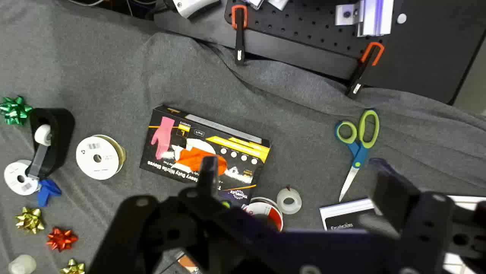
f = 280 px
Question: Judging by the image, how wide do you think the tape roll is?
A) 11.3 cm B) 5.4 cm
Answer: B

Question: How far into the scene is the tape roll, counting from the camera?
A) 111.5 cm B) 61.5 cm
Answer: B

